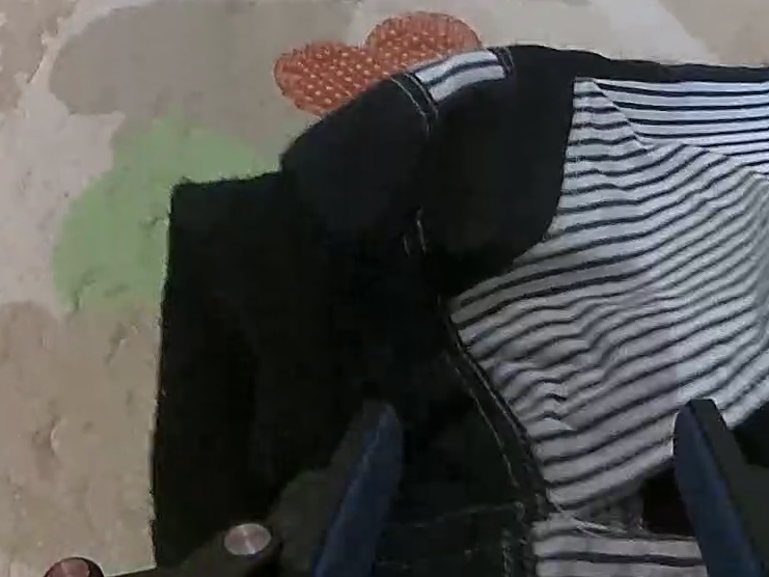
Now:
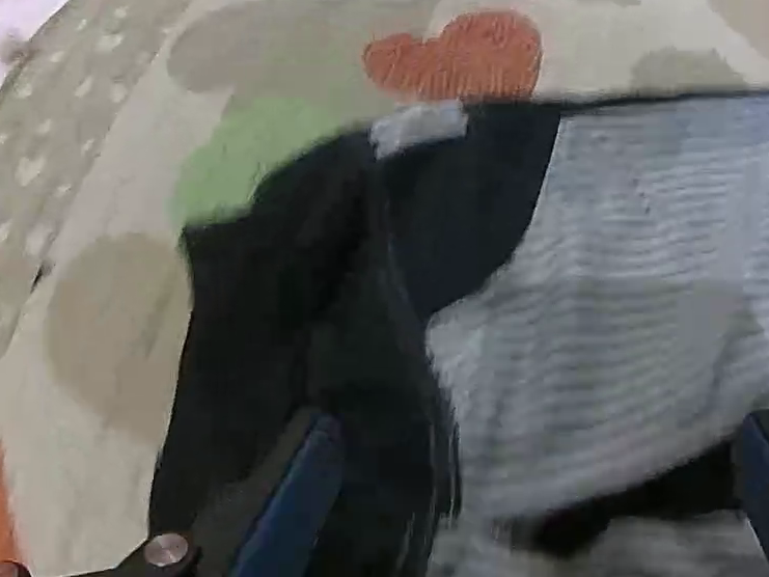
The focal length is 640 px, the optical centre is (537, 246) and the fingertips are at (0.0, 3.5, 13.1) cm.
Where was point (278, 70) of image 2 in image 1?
[177, 88]
